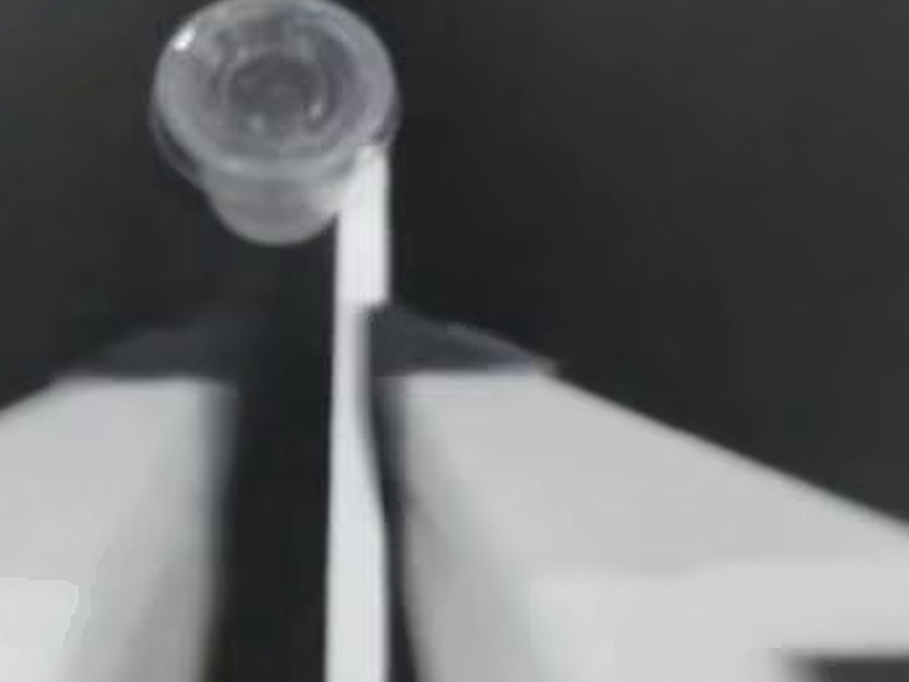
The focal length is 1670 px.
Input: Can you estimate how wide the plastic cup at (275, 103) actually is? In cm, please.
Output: I'd estimate 4.0 cm.
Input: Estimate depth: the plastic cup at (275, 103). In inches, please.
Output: About 11.5 in from the camera.
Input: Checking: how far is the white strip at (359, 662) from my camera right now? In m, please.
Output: About 0.271 m.
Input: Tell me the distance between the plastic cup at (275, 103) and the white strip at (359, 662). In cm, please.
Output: About 9.6 cm, straight-line.
